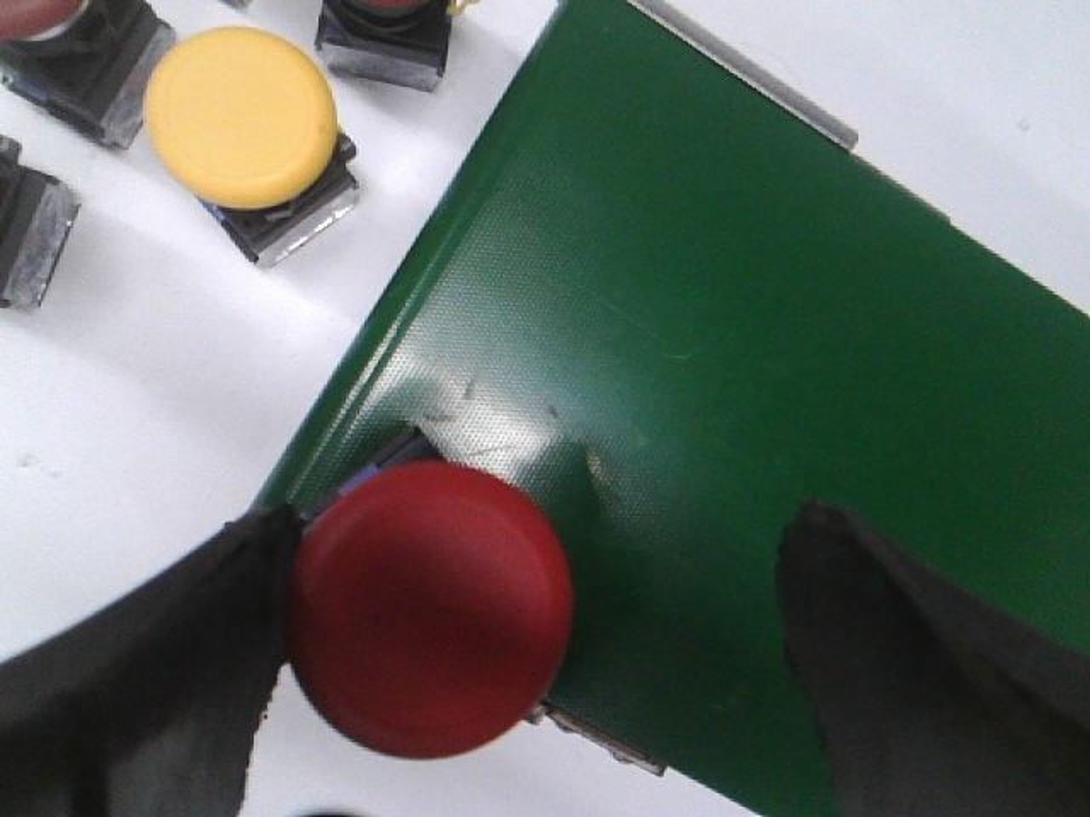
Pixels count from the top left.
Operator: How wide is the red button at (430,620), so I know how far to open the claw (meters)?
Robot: 0.039 m
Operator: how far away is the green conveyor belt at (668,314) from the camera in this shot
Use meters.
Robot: 0.198 m
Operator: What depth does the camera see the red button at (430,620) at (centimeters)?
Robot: 11.6 cm
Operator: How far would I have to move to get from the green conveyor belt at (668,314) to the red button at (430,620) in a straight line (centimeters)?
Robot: 10.5 cm
